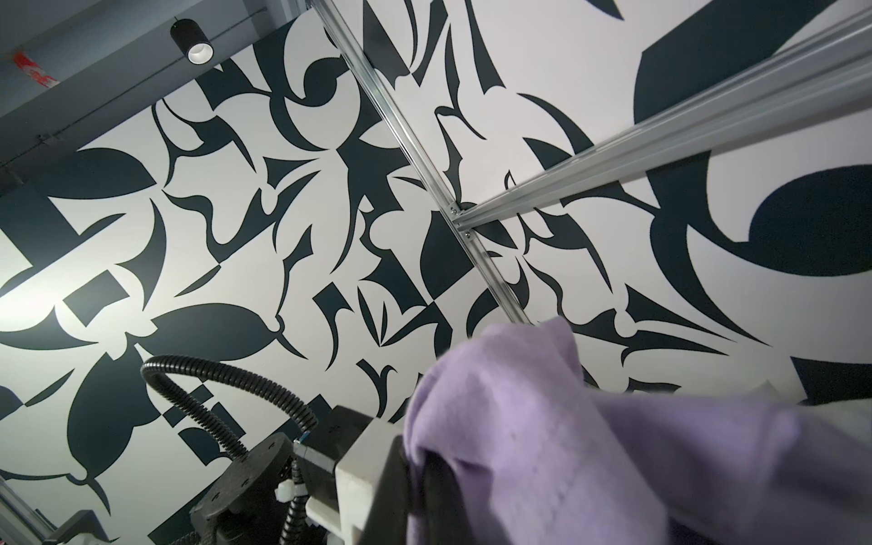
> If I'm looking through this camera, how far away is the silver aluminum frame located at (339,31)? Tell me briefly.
Estimated at 64.1 cm.
